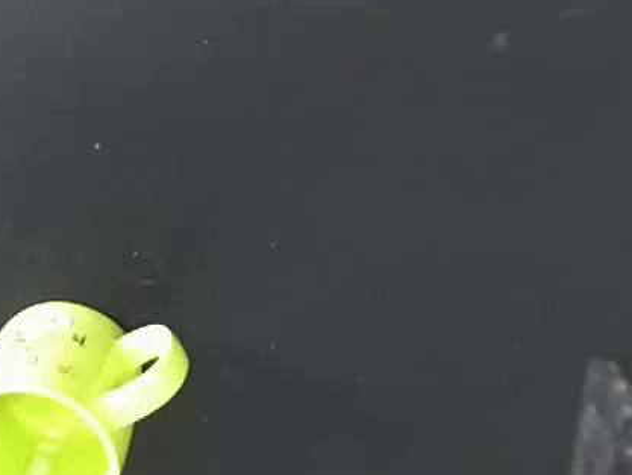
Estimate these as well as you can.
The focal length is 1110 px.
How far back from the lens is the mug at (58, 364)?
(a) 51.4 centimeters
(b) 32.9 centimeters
a
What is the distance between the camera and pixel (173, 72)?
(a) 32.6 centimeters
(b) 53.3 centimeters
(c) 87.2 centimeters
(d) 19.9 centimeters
b
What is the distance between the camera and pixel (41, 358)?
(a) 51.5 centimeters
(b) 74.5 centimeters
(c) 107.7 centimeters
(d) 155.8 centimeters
a
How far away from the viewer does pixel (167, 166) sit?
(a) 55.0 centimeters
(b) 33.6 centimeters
a
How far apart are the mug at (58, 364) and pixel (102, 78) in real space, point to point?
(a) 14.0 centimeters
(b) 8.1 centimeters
a
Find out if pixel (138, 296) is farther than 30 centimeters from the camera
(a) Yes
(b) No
a
